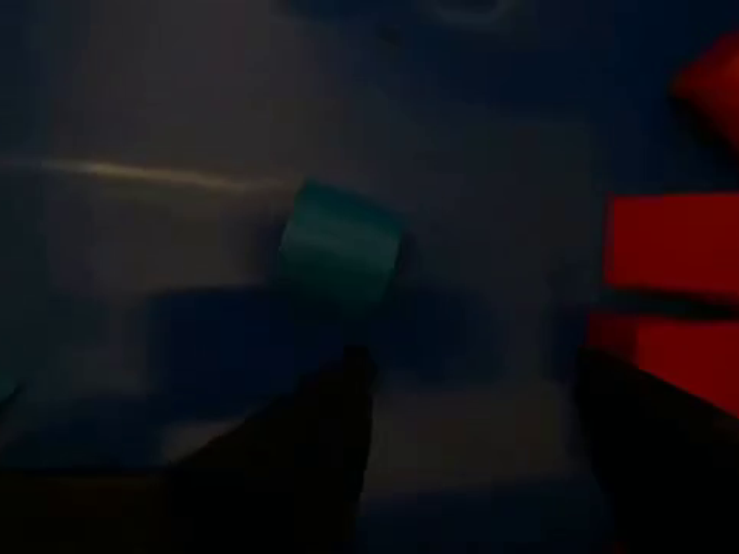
the spot at pixel column 567, row 59 depth: 0.152 meters
true distance the spot at pixel column 567, row 59 to the spot at pixel column 6, row 257: 0.168 meters
estimated depth of the spot at pixel column 496, row 116: 0.151 meters
the spot at pixel column 581, row 337 range from camera: 0.153 meters
the spot at pixel column 6, row 257 camera range: 0.138 meters
the spot at pixel column 610, row 116 depth value: 0.153 meters
direct distance the spot at pixel column 494, row 122–the spot at pixel column 581, row 337: 0.073 meters
